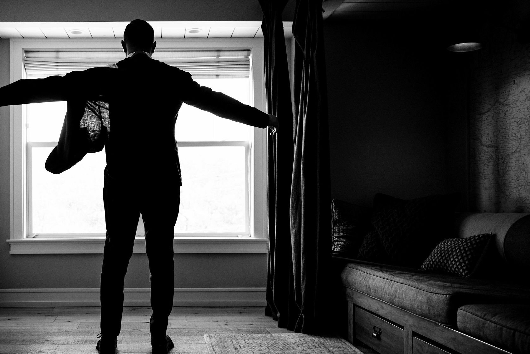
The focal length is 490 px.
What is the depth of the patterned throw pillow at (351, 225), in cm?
326.6
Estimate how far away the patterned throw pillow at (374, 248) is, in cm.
299.2
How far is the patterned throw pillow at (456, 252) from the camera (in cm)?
248.4
